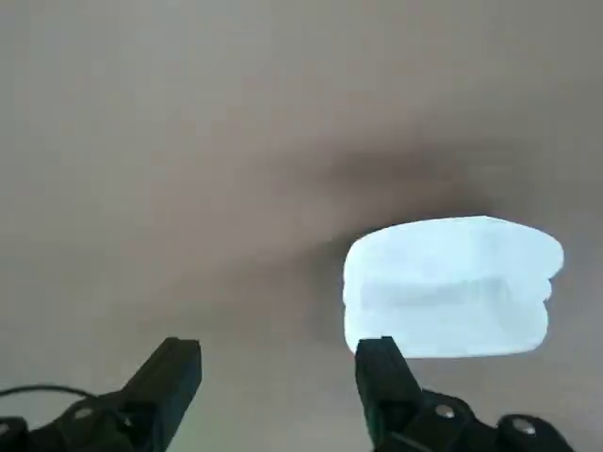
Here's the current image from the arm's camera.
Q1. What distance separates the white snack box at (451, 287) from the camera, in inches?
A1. Looks like 10.8 inches.

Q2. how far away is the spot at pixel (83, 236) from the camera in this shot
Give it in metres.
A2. Roughly 0.294 metres.

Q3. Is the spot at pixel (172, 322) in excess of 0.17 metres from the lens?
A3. Yep.

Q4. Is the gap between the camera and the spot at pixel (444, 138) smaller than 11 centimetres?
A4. Nope.

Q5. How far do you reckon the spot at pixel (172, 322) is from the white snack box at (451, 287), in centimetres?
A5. That's roughly 23.9 centimetres.

